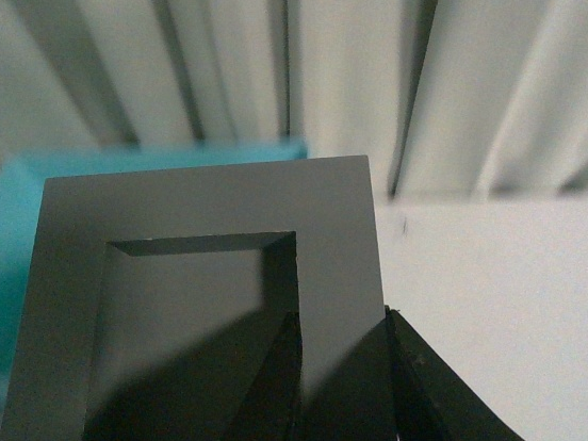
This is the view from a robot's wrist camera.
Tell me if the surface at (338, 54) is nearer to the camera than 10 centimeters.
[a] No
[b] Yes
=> a
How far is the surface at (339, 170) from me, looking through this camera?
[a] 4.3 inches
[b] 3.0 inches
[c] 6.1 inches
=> a
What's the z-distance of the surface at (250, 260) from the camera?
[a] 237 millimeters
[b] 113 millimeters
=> b
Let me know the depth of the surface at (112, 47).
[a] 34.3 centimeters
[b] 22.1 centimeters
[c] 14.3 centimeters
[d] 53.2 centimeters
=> a
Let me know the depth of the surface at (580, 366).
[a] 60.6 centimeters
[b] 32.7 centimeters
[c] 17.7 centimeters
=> b
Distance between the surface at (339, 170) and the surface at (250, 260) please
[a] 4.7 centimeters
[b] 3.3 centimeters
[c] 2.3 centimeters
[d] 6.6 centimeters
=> b
